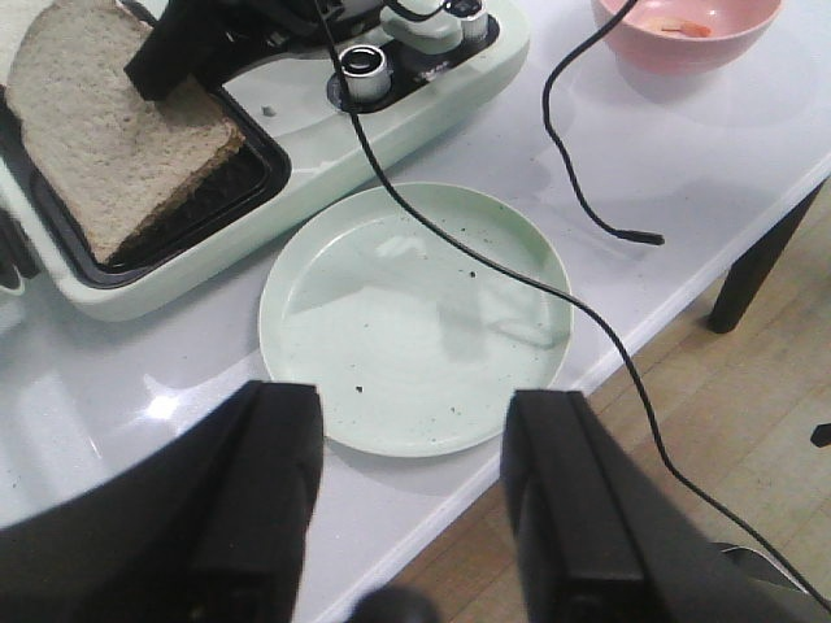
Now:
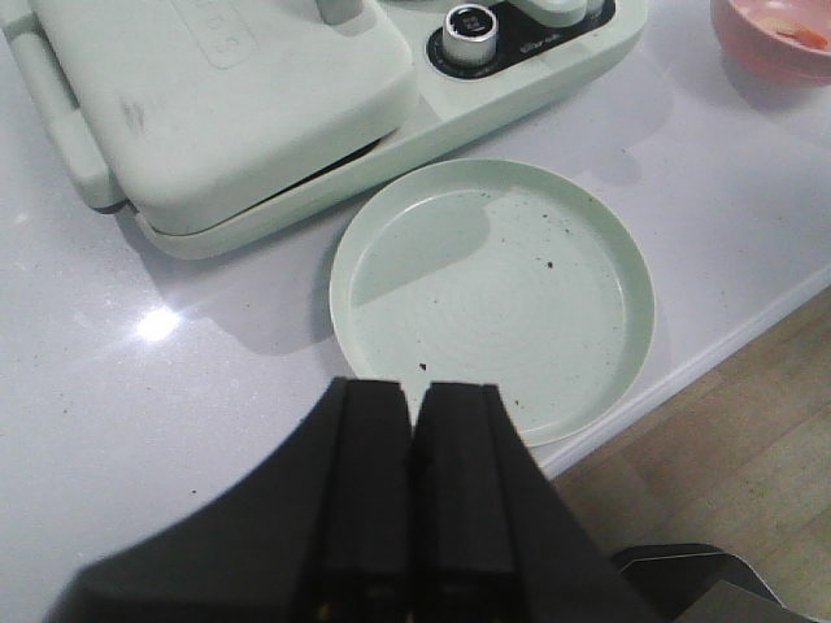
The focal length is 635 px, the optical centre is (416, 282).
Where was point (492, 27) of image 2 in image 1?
[381, 63]
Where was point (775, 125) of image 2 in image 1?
[673, 114]
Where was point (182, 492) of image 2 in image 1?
hidden
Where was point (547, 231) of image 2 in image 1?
[466, 244]
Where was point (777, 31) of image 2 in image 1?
[661, 29]
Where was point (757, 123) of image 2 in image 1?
[656, 115]
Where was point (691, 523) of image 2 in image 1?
[704, 523]
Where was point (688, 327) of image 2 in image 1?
[611, 314]
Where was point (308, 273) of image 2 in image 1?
[242, 317]
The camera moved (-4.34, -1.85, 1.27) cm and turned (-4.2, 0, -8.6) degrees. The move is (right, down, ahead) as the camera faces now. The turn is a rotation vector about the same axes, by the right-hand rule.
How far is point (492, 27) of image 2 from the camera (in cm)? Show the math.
Match in image 1: (381, 63)
Lens distortion: small
Without the rotation = (381, 63) rotated by (4.2, 0, 8.6) degrees = (418, 7)
Shift in x = 418 - 492 = -74 px
Pixels from centre = 418 - 416 = 2 px
Depth = (focal length * move right - pixels from centre * move ahead) / shift = (635 * (-4.34) - 2 * 1.27) / (-74) = (-2755.9 - 2.54) / (-74) = -2758.44 / (-74) = 37.3 cm
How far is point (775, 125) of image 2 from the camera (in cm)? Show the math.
Match in image 1: (673, 114)
Lens distortion: small
Without the rotation = (673, 114) rotated by (4.2, 0, 8.6) degrees = (704, 105)
Shift in x = 704 - 775 = -71 px
Pixels from centre = 704 - 416 = 288 px
Depth = (focal length * move right - pixels from centre * move ahead) / shift = (635 * (-4.34) - 288 * 1.27) / (-71) = (-2755.9 - 365.76) / (-71) = -3121.66 / (-71) = 44.0 cm
